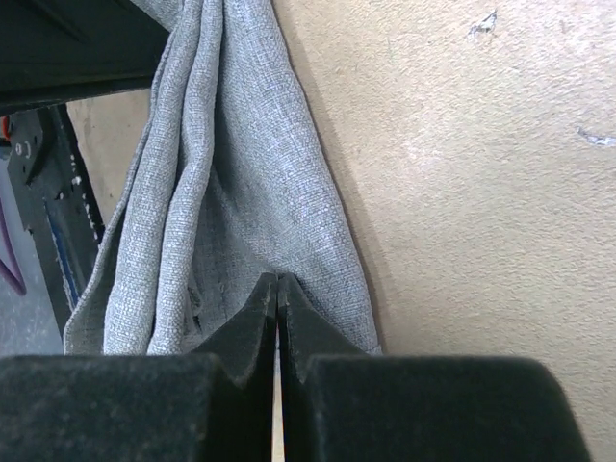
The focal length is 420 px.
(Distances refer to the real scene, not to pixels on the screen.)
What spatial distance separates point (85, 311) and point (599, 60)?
0.159 metres

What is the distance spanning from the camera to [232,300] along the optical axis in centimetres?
15.8

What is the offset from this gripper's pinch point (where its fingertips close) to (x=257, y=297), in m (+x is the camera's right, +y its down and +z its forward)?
(-0.003, 0.001, -0.035)

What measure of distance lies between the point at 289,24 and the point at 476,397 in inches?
5.58

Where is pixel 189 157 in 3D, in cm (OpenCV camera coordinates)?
(-4.1, -2.5, 14.0)

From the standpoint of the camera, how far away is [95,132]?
25.4 cm

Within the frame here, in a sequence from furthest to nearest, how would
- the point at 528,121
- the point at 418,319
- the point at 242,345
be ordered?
the point at 418,319
the point at 528,121
the point at 242,345

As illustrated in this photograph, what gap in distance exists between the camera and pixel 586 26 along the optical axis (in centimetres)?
9.3

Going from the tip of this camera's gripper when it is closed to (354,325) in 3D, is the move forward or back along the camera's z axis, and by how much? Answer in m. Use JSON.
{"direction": "back", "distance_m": 0.019}

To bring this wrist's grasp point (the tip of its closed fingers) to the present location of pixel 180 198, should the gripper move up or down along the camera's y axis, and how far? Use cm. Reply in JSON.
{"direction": "up", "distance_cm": 2.8}

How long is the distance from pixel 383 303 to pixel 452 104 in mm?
62

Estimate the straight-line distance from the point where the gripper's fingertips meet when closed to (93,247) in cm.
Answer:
18.0

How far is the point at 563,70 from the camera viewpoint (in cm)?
9.6

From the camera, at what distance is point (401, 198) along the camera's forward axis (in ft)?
0.411

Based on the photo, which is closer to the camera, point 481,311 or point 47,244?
point 481,311

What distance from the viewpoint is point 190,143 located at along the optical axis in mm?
141

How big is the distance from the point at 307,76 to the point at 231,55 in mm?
29

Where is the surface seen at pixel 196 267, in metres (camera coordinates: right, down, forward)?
(-0.043, 0.014, 0.160)

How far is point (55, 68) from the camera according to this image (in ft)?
0.430

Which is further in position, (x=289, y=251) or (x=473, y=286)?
(x=289, y=251)

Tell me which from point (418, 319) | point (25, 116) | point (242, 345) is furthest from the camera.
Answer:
point (25, 116)

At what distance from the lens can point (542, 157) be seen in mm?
101

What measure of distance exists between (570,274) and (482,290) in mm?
20

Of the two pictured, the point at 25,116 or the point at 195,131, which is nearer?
the point at 195,131

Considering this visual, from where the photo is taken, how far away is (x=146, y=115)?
21.2cm

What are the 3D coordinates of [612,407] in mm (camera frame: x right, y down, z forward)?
(69, 40, 98)

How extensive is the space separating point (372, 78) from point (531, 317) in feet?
0.259
